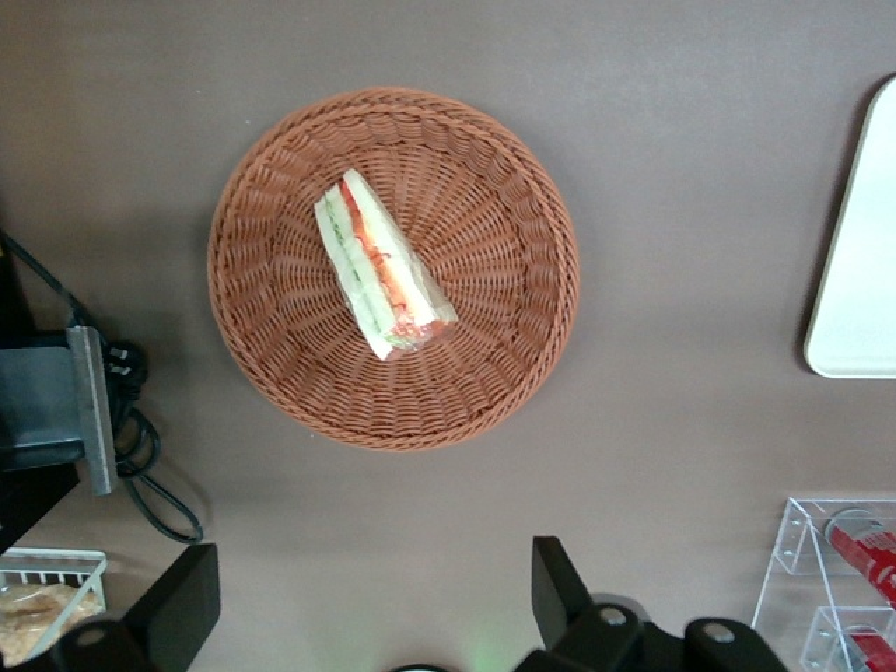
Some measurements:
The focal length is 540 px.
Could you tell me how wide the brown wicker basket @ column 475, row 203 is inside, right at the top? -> about 27.5 cm
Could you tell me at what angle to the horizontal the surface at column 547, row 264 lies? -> about 63°
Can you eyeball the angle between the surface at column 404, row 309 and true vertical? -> about 50°
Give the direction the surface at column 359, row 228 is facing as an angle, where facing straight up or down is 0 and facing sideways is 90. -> about 46°
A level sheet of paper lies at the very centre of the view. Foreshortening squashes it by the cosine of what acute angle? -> about 19°
